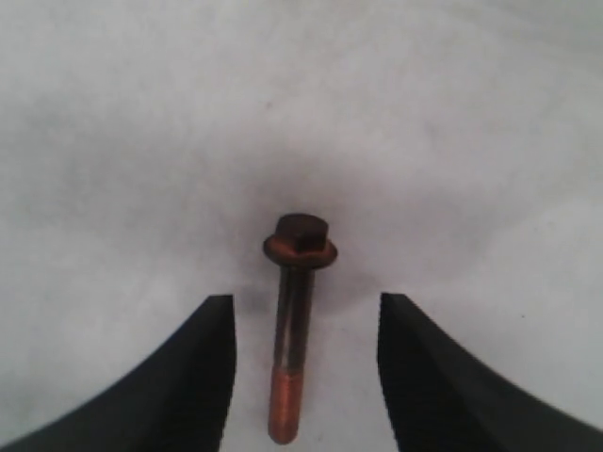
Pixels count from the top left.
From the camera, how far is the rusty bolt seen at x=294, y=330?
144 mm

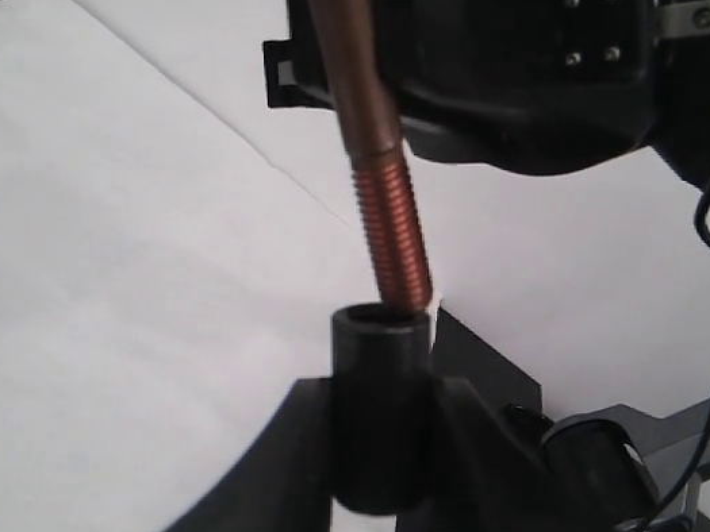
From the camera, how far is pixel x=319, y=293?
694 mm

